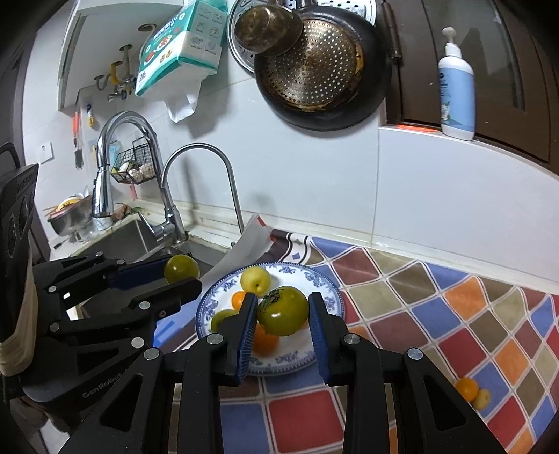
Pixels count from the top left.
Please tell me the depth of the spot at pixel (441, 255) as seen from the camera. I need it in centimetres.
approx. 29.3 centimetres
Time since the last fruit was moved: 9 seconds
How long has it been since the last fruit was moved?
9 seconds
Determine whether the spot at pixel (454, 299) or the spot at pixel (144, 280) is closer to the camera.
the spot at pixel (144, 280)
What's the as-the-crow-flies distance from the spot at pixel (195, 311) to the spot at pixel (191, 249), in centimetres?
approx. 24.7 centimetres
camera to the colourful checked mat at (436, 314) distance pls
I need it in centimetres.
approx. 25.3 centimetres
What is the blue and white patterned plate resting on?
The colourful diamond-patterned surface
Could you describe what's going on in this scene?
A black robotic gripper is holding a round green fruit in a kitchen. Below it is a patterned plate with more fruit, resting on a surface covered in colourful diamond shapes. A sink with a curved metal tap is on the left, and pans hang on the white wall behind.
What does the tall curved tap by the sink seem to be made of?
Metal
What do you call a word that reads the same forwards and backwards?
A palindrome
